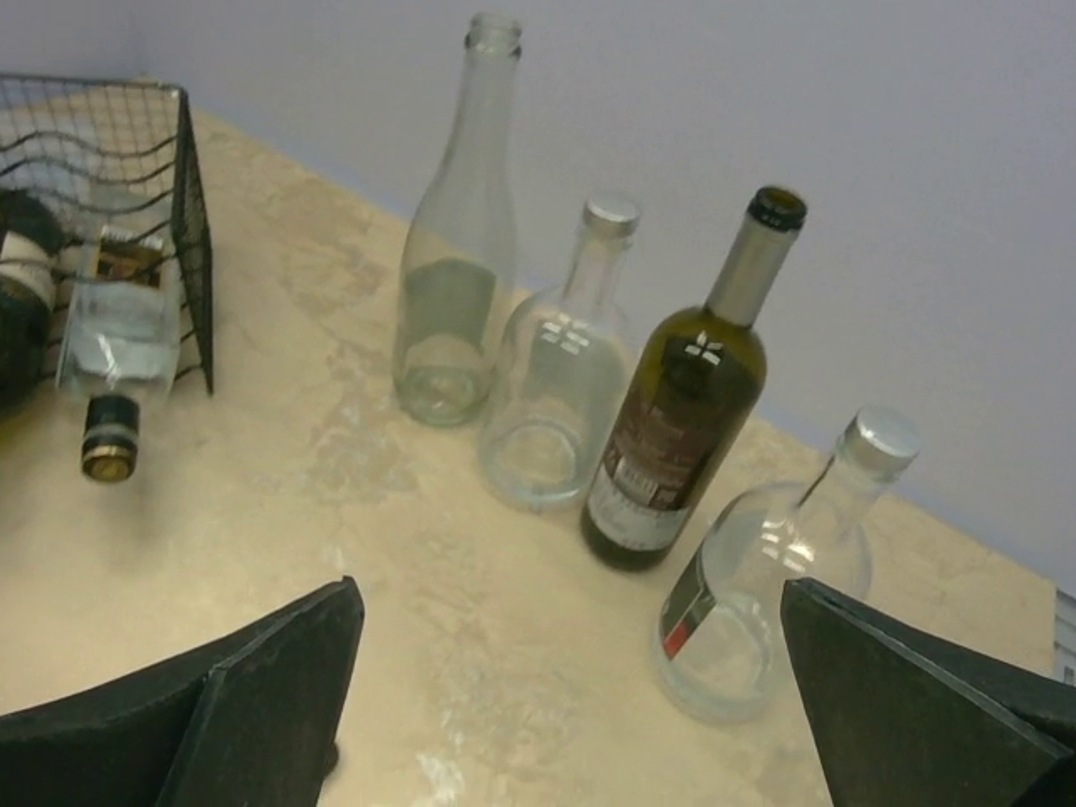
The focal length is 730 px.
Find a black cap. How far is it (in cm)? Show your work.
Position in the image: (111, 412)
Opposite edges: (107, 482), (112, 396)
Size in pixels = sqrt((112 - 107)**2 + (482 - 396)**2) = 86 px
True size ~ 5.5 cm
Depth = focal length * true size / size in pixels = 730 * 5.5 / 86 = 46.7 cm
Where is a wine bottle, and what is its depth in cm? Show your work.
Position in the image: (701, 374)
Opposite edges: (644, 350), (753, 405)
Size in pixels = sqrt((753 - 644)**2 + (405 - 350)**2) = 122 px
True size ~ 7.1 cm
Depth = focal length * true size / size in pixels = 730 * 7.1 / 122 = 42.5 cm
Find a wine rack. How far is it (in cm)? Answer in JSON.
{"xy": [63, 116], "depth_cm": 76.6}
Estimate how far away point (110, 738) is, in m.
0.066
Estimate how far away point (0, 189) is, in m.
0.556
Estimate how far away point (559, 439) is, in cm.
51.5
